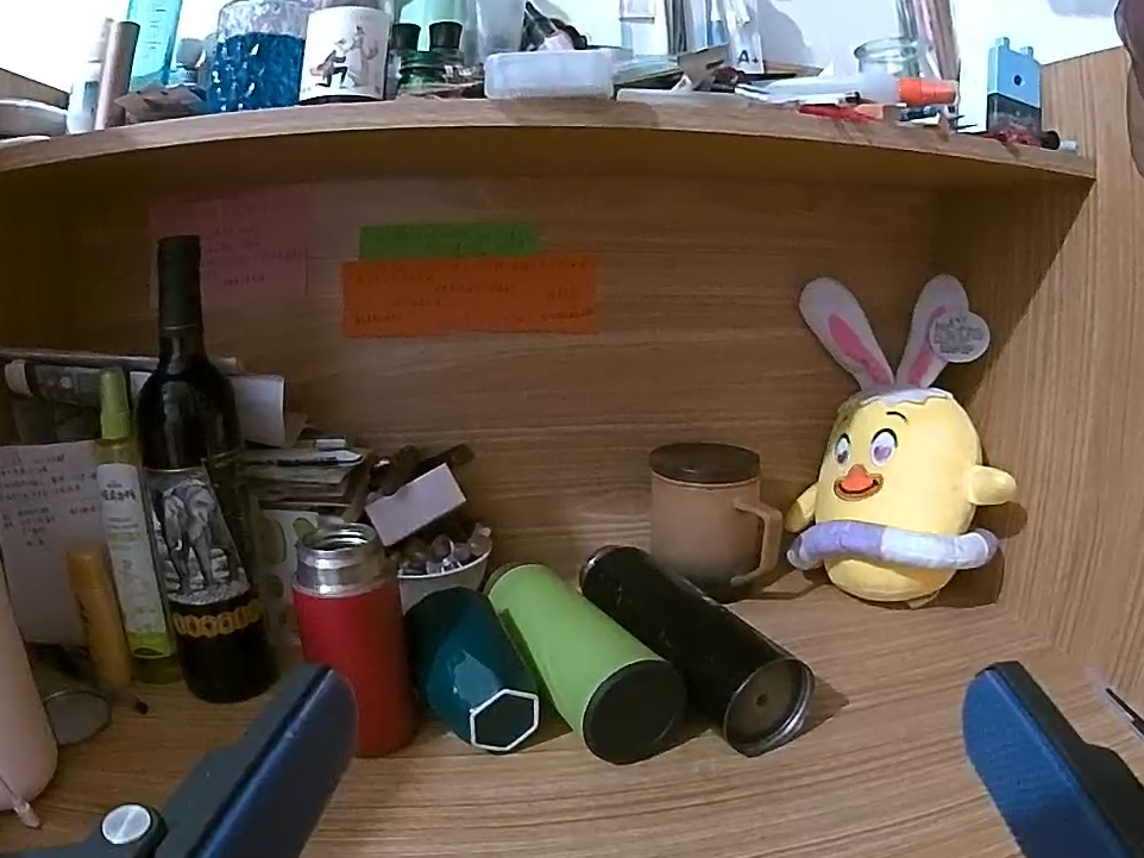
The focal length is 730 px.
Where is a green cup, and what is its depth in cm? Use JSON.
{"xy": [611, 688], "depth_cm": 37.0}
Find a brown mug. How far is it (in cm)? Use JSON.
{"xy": [710, 526], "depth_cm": 56.6}
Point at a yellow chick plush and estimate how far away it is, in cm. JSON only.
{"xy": [896, 494], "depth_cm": 53.9}
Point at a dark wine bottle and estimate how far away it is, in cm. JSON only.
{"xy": [188, 408], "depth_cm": 36.6}
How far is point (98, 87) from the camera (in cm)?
30.1
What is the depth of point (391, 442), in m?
0.582
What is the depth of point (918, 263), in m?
0.646
